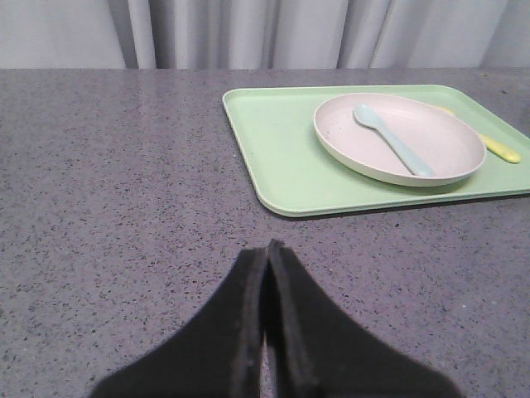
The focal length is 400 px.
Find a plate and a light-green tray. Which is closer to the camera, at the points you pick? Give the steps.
Plate: pixel (440, 138), depth ≈ 50.8 cm
Light-green tray: pixel (299, 182), depth ≈ 42.3 cm
Compare the depths: 42.3 < 50.8
Answer: light-green tray
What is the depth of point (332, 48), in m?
0.694
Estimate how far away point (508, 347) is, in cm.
29.0
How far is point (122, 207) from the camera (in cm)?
37.0
